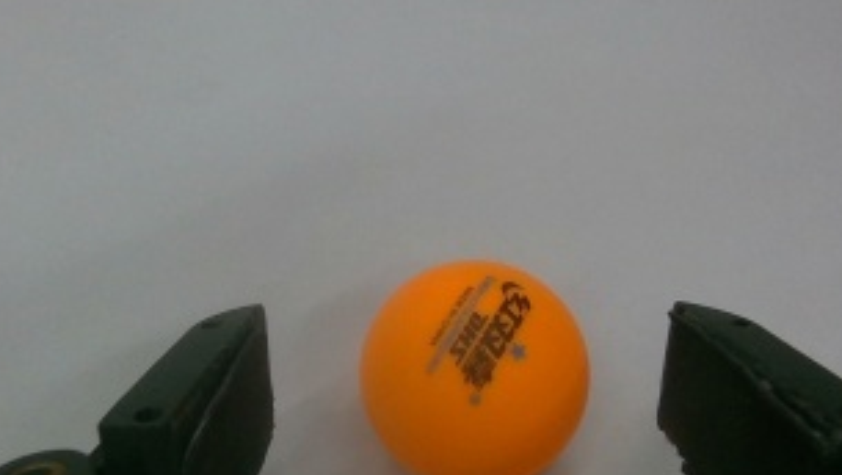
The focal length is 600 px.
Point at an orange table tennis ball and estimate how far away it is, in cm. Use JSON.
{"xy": [476, 374], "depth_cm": 8.8}
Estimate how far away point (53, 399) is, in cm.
11.8
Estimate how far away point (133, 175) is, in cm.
15.1
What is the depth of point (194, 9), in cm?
19.0
